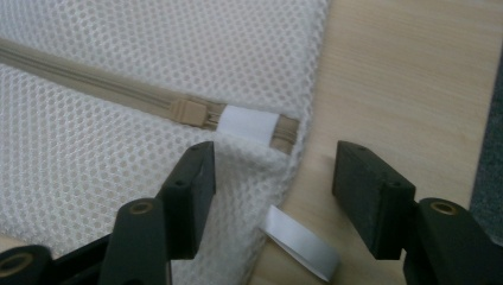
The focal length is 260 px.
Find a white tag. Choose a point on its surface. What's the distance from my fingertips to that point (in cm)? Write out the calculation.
Where the fingertips would meet: at (271, 157), depth ≈ 11.2 cm
White tag: at (299, 241), depth ≈ 9.0 cm
Forward = object depth − fingertip depth = 9.0 − 11.2 = -2.2 cm
Right of the fingertips ≈ 0.8 cm
Down from the fingertips ≈ 2.8 cm
Total distance = √(forward² + right² + down²) = √((-2.2)² + 0.8² + 2.8²) = 3.6 cm
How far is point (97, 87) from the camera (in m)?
0.125
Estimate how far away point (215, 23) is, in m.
0.129
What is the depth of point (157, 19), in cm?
13.3
